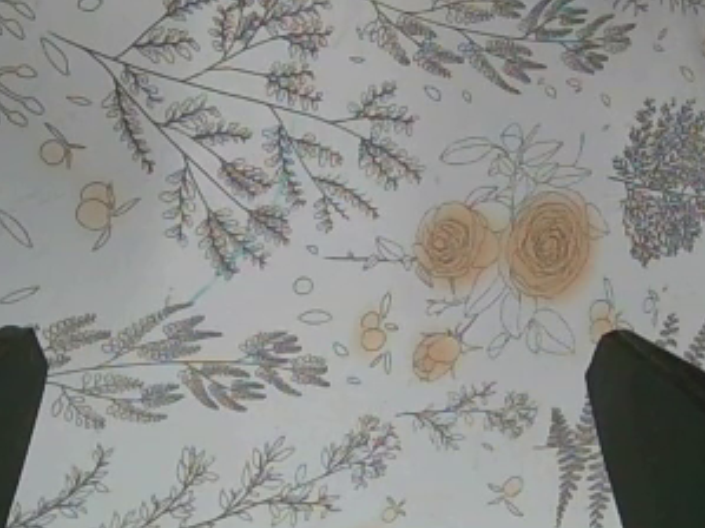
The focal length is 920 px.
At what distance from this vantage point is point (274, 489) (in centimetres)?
29.8

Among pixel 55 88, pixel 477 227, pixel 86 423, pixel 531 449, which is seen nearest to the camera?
pixel 55 88

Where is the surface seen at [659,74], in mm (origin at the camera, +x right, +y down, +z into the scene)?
(113, -70, 336)

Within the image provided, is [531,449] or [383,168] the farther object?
[531,449]

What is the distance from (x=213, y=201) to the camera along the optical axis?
26.9 cm

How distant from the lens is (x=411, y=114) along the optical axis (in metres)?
0.293

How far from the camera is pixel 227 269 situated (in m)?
0.275

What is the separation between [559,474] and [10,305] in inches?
8.37

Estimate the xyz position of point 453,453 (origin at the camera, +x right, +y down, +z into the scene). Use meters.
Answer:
(0.036, 0.067, 0.328)

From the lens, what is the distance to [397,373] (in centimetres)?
31.0

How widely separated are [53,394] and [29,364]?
0.393 ft

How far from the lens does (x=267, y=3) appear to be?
0.265 m

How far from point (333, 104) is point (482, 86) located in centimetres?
5.4

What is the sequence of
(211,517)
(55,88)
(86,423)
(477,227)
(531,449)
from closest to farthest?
(55,88) → (86,423) → (211,517) → (477,227) → (531,449)

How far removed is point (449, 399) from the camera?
12.67 inches

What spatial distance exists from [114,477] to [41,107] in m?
0.110

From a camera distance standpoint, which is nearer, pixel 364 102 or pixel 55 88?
pixel 55 88

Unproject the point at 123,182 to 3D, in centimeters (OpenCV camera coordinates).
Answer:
(-6.4, -2.3, 25.6)

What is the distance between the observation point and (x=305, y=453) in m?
0.300

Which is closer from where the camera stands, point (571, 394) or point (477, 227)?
point (477, 227)

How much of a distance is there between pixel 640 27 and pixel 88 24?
19.5 centimetres

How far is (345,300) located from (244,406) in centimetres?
4.6

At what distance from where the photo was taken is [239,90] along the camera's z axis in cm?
26.6
